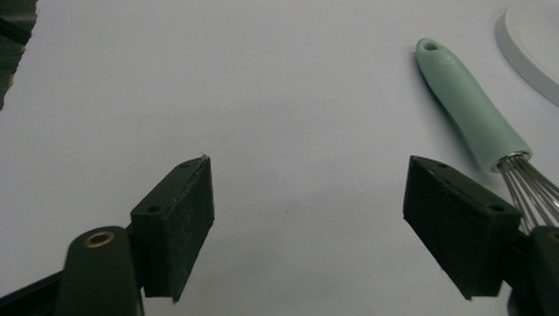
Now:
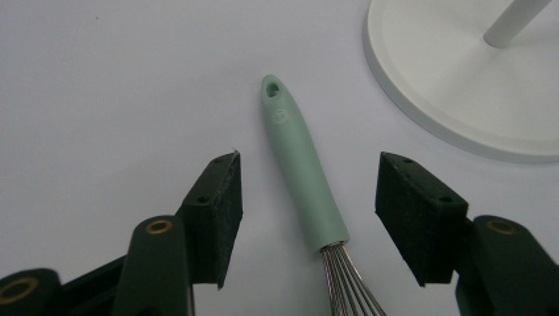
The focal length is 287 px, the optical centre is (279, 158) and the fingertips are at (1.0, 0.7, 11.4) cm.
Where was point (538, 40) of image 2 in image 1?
out of view
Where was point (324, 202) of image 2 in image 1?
[497, 122]
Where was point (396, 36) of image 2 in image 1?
[531, 35]
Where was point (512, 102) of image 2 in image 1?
out of view
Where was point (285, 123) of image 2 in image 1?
[452, 65]
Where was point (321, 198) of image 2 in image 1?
[492, 119]
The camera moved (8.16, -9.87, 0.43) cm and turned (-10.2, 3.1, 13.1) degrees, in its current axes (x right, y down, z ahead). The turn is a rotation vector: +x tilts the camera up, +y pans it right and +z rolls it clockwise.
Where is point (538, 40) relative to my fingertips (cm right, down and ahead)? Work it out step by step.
Same point in image 1: out of view, so can't triangulate
Depth ≈ 23.4 cm
Right of the camera ≈ 21.3 cm
Down from the camera ≈ -9.7 cm
From the fingertips = (right, down, depth) − fingertips = (21.3, -9.7, 23.4) − (1.0, 0.7, 11.4) = (20.3, -10.4, 12.0) cm
Between the fingers? no
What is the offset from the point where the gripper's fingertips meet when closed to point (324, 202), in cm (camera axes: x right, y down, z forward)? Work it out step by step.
Same point in image 1: (497, 122)
Lens distortion: small
With the camera's turn undone = (497, 122) rotated by (10.2, -3.1, -13.1) degrees = (465, 23)
Parallax in y = 23 − 202 = -179 px
Pixels from centre = 23 − 158 = -135 px
Depth = (focal length × move down − pixels from centre × move ahead) / parallax = (287 × (-9.87) − (-135) × 0.43) / (-179) = (-2832.69 − (-58.05)) / (-179) = -2774.64 / (-179) = 15.5 cm
Right of the camera = (x − centre x) × depth / focal length = (324 − 279) × 15.5 / 287 = 2.4 cm
Down from the camera = (y − centre y) × depth / focal length = (202 − 158) × 15.5 / 287 = 2.4 cm
From the fingertips = (right, down, depth) − fingertips = (2.4, 2.4, 15.5) − (1.0, 0.7, 11.4) = (1.4, 1.7, 4.1) cm
Between the fingers? no
